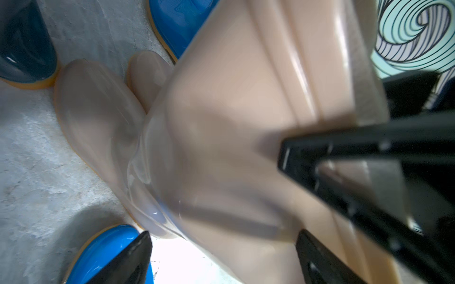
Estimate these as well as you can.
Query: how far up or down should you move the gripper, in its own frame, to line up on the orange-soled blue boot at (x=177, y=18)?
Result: 0.153 m up
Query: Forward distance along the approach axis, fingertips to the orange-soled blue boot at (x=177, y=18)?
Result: approximately 0.313 m
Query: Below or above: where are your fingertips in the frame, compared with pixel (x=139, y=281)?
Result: above
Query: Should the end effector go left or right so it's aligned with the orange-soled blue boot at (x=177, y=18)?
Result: left
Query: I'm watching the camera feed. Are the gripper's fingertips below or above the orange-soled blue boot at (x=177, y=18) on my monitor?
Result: below
